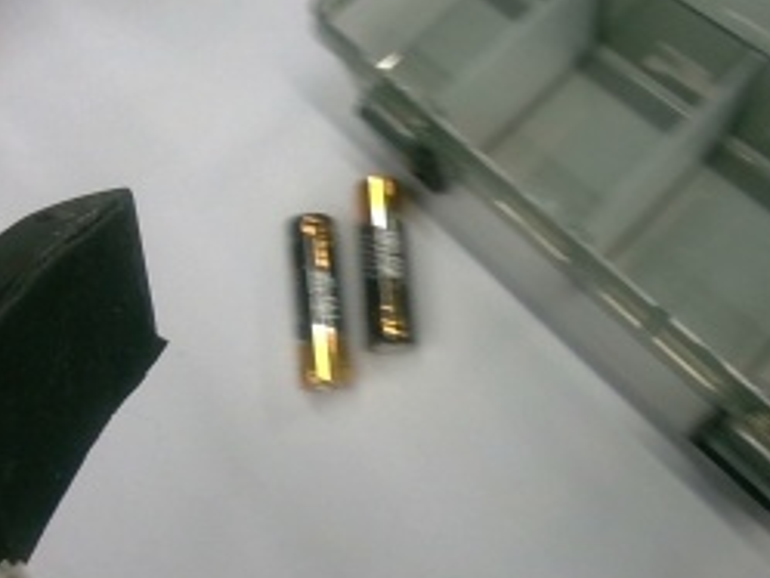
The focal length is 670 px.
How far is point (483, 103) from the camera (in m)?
0.182
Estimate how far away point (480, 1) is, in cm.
22.4
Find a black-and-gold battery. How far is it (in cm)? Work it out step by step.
Pixel: (385, 264)
Edges: (379, 176), (391, 346)
Span in the image = sqrt((391 - 379)^2 + (346 - 176)^2) = 170 px
True span ≈ 4.8 cm
Depth = focal length * true span / span in the image = 670 * 4.8 / 170 = 18.9 cm
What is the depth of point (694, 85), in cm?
18.7
